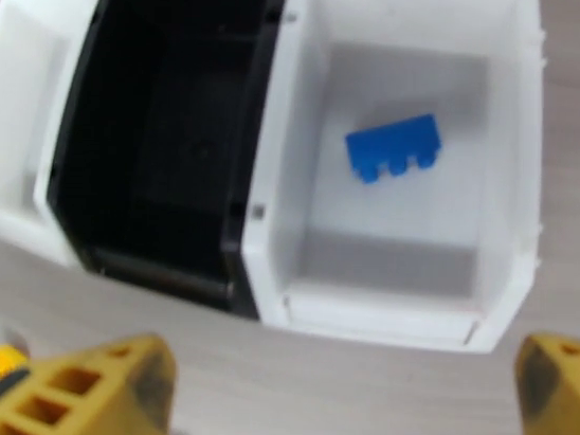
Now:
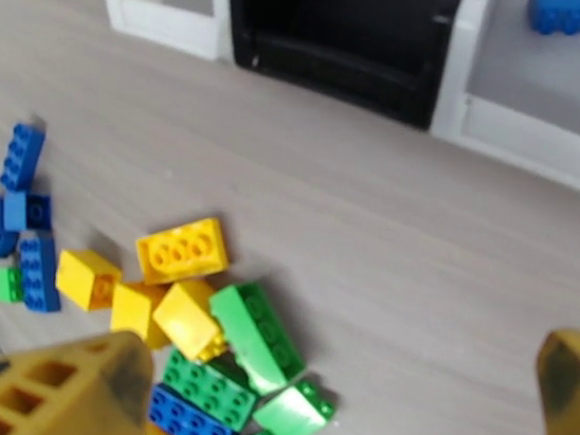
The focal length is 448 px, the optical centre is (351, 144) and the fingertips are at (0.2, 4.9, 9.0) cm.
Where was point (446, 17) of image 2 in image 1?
[234, 243]
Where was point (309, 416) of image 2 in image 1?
out of view
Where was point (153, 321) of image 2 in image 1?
out of view
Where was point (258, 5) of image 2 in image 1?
[87, 219]
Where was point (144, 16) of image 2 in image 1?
[5, 224]
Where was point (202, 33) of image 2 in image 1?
[52, 244]
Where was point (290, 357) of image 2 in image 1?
out of view
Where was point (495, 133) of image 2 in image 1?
[322, 320]
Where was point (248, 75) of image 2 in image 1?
[101, 280]
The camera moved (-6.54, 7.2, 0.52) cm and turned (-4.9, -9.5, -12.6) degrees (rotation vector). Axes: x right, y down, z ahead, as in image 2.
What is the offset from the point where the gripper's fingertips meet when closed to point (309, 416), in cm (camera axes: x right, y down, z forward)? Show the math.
Same point in image 1: out of view, so can't triangulate
Depth by eye ≈ 21.9 cm
Right of the camera ≈ -2.4 cm
Down from the camera ≈ 15.6 cm
Offset = (right, down, depth) - fingertips = (-2.4, 15.6, 21.9) - (0.2, 4.9, 9.0) = (-2.6, 10.7, 12.9) cm
Between the fingers? no
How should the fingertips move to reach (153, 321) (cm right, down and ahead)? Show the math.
Same point in image 1: out of view, so can't triangulate
Depth by eye ≈ 24.1 cm
Right of the camera ≈ -12.4 cm
Down from the camera ≈ 11.0 cm
Offset = (right, down, depth) - fingertips = (-12.4, 11.0, 24.1) - (0.2, 4.9, 9.0) = (-12.6, 6.1, 15.1) cm
Between the fingers? no
